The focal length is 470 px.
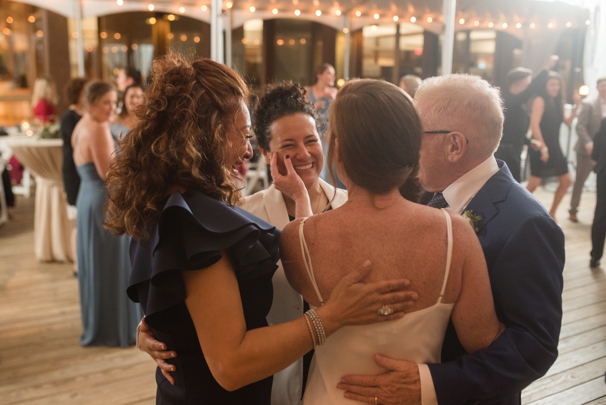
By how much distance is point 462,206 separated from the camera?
1.35 metres

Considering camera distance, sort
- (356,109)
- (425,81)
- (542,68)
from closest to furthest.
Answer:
1. (356,109)
2. (425,81)
3. (542,68)

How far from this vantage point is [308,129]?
1.89 m

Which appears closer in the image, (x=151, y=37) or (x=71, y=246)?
(x=71, y=246)

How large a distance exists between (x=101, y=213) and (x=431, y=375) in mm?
2847

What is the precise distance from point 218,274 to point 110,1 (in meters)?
5.68

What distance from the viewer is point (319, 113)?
6.86ft

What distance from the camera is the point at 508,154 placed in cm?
511

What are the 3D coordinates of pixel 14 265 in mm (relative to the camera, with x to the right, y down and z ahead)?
(-3055, 664, 5031)

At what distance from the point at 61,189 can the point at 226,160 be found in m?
4.55

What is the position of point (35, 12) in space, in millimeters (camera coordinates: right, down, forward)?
(-6312, -4484, 11211)

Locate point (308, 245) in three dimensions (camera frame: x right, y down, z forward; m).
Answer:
(0.01, 0.10, 1.06)

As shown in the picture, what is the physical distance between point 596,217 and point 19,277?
19.1ft

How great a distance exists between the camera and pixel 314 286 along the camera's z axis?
1.07 meters

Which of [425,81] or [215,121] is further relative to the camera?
[425,81]

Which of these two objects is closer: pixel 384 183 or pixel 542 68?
pixel 384 183

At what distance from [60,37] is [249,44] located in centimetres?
413

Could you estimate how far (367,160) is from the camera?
39.1 inches

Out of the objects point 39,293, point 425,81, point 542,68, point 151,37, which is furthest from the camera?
point 151,37

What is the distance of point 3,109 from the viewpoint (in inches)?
449

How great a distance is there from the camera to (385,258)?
101cm

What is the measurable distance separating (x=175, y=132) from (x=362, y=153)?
419mm

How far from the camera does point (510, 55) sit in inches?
300
